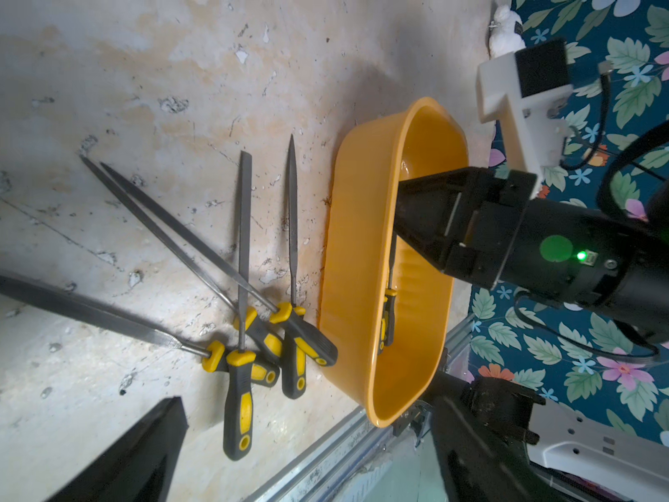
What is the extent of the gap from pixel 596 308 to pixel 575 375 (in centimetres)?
60.1

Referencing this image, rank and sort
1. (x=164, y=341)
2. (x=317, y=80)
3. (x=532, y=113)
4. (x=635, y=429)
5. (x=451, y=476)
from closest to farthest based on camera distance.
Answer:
(x=451, y=476)
(x=164, y=341)
(x=532, y=113)
(x=317, y=80)
(x=635, y=429)

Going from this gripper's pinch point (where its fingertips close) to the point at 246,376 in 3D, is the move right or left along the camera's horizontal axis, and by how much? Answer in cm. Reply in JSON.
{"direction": "left", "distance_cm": 4.8}

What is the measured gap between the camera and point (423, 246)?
20.3 cm

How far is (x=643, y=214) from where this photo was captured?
0.555 m

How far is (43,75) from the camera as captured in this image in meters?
0.101

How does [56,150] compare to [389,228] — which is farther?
[389,228]

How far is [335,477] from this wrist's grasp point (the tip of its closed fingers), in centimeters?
28.0

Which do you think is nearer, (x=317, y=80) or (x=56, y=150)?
(x=56, y=150)

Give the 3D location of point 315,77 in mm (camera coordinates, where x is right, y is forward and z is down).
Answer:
(-16, 213, -123)

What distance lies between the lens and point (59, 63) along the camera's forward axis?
10.4 cm

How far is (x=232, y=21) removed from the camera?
0.516ft

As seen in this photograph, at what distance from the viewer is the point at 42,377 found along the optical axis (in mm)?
111

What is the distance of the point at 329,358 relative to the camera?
19.7cm

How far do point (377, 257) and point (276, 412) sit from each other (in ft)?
0.481

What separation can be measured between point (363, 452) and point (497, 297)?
0.495 meters

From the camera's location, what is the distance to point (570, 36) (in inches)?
23.31

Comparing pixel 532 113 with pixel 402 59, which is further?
pixel 402 59

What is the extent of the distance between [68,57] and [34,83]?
0.017 meters

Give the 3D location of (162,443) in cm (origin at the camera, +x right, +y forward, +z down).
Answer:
(-5.0, 7.7, 5.2)

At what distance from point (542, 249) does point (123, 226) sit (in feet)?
0.724

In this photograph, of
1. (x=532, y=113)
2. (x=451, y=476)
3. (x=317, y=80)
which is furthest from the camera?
(x=317, y=80)

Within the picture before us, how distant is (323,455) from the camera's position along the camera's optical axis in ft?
0.951

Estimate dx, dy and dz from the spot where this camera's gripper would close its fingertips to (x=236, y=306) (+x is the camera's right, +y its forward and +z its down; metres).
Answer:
(-0.058, 0.086, -0.016)

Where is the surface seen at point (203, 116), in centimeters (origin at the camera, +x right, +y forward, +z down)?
(-7.4, 15.1, -7.0)

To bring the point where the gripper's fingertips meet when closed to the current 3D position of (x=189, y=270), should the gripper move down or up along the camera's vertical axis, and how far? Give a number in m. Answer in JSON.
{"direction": "up", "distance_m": 0.040}

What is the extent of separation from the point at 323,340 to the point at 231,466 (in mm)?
111
